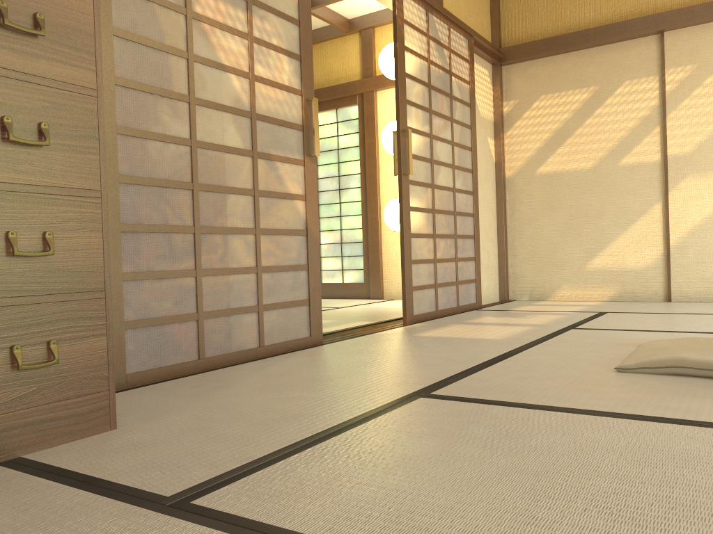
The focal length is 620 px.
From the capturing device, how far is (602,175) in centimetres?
540

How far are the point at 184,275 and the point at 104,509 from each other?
1.46 meters

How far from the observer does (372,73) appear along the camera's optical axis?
655 centimetres

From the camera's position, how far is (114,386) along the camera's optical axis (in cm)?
168

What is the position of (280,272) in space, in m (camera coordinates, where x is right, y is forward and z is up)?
(-0.37, 3.03, -0.03)

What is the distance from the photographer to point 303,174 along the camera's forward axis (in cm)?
320

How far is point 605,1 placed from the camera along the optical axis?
531 centimetres

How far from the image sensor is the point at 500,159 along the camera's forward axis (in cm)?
579

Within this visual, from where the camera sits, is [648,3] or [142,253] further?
[648,3]

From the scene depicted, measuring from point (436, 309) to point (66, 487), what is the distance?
3.43 meters

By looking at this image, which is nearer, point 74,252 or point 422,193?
point 74,252

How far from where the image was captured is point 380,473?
1.27 m

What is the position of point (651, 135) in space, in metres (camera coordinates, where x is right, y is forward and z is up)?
(2.47, 5.18, 1.11)

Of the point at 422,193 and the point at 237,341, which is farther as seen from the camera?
the point at 422,193

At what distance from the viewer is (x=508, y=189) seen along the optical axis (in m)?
5.86

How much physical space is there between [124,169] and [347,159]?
184 inches

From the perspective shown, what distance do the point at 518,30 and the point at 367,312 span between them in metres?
3.01

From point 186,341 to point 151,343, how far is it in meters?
0.18

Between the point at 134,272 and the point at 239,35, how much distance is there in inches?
48.4

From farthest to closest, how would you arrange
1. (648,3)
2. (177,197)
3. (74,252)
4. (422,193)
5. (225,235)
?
1. (648,3)
2. (422,193)
3. (225,235)
4. (177,197)
5. (74,252)

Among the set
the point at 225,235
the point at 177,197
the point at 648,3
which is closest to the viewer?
the point at 177,197

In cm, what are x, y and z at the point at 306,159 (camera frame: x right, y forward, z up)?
(-26, 321, 56)

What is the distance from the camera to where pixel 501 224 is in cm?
580
